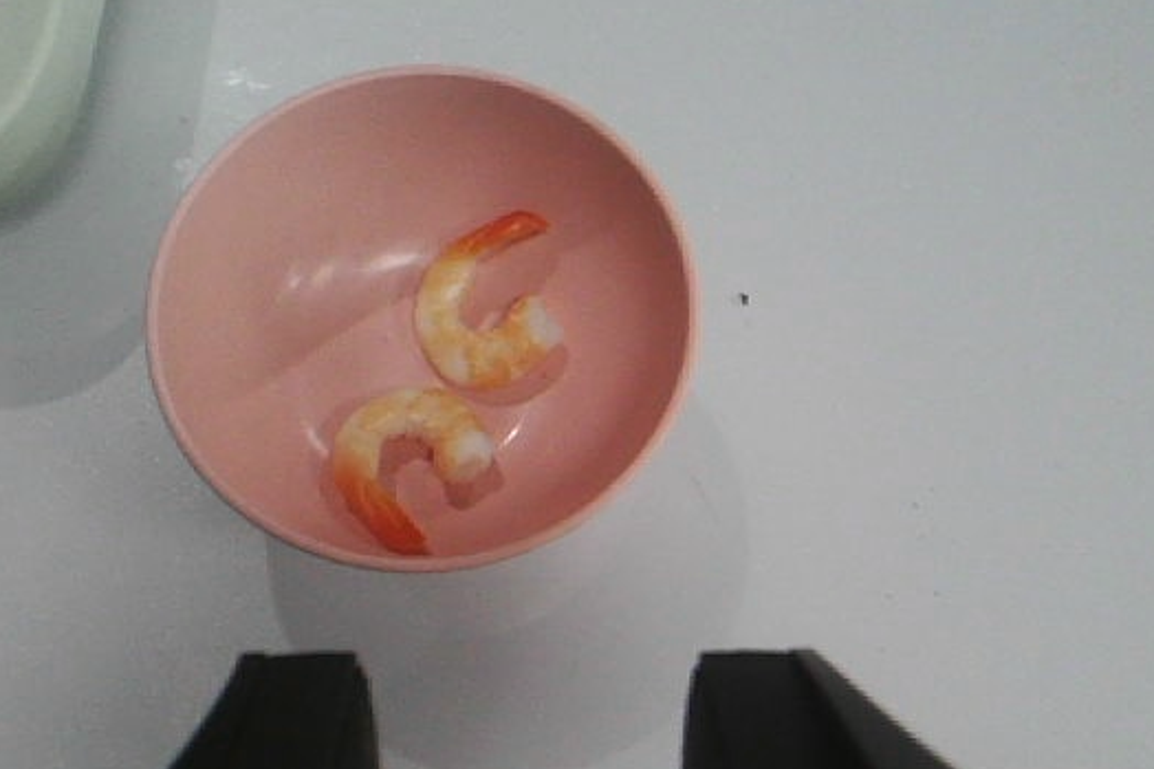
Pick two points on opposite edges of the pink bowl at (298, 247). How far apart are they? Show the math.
Real size ≈ 13.2 cm
Edge pixels: (148, 319), (694, 319)
Size in the image = 694 - 148 = 546 px
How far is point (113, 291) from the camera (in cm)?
33.2
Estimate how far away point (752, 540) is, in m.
0.308
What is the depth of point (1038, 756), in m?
0.290
